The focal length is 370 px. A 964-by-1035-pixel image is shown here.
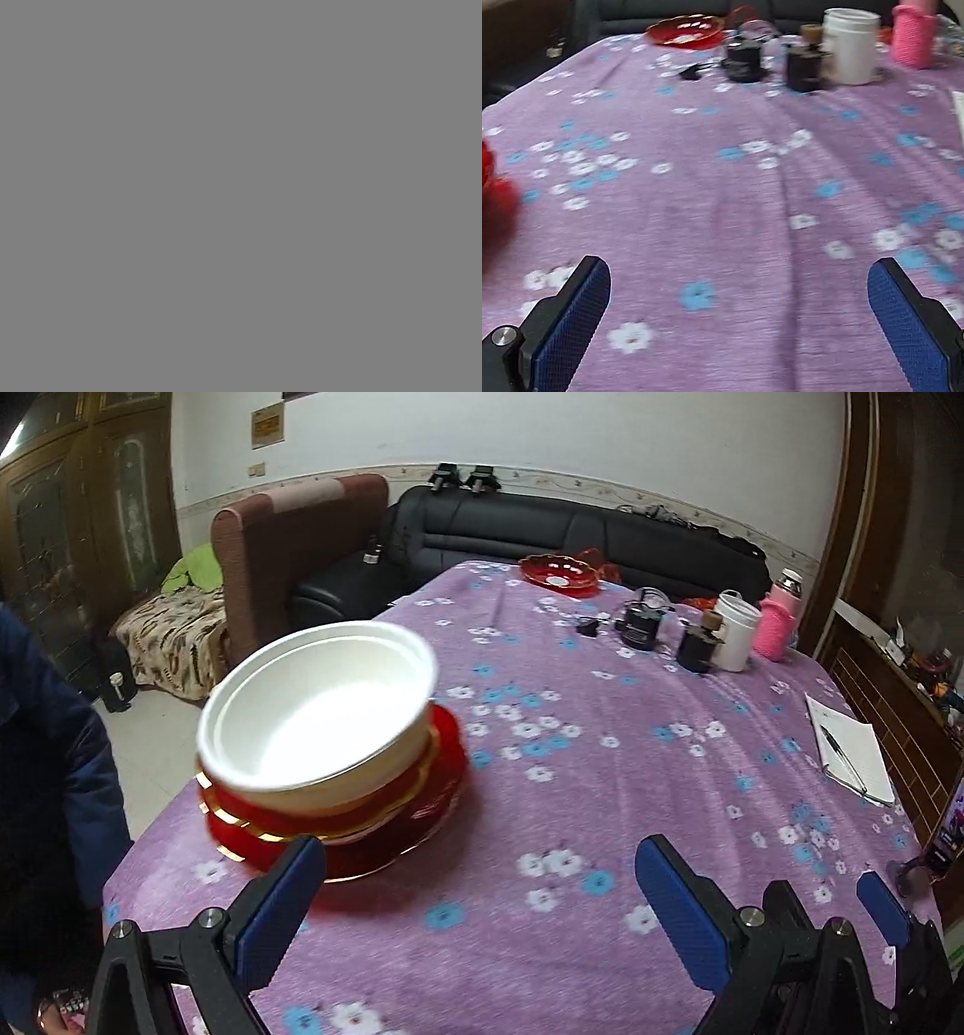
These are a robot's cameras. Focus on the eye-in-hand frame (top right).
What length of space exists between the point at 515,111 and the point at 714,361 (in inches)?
17.78

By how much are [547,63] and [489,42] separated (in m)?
0.302

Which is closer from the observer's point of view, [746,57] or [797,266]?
[797,266]

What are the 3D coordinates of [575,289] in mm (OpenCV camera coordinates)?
(-40, 26, 92)

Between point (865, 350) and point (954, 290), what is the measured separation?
0.085 m

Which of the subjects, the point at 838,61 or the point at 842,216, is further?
the point at 838,61

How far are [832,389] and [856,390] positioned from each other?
0.52 inches

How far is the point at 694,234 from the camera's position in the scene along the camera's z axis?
0.280 metres

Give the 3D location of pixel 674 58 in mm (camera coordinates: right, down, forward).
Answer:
(-89, -245, 619)

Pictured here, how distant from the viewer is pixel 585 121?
0.435 metres

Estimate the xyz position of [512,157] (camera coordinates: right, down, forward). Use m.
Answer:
(-0.248, -0.040, 0.374)

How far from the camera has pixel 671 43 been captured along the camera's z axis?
66.7cm

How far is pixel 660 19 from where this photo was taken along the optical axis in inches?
58.75

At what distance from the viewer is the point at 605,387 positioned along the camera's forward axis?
0.179 metres

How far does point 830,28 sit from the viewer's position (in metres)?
0.478

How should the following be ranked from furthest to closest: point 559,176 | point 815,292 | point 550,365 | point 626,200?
point 559,176
point 626,200
point 815,292
point 550,365

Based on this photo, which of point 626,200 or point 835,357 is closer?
point 835,357

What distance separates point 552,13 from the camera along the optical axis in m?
1.578

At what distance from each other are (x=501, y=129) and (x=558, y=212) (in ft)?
0.721

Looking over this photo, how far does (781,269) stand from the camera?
0.249 metres

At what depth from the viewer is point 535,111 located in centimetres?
46.0

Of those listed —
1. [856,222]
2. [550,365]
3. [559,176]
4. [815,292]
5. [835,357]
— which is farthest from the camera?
[559,176]

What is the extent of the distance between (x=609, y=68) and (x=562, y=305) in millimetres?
597
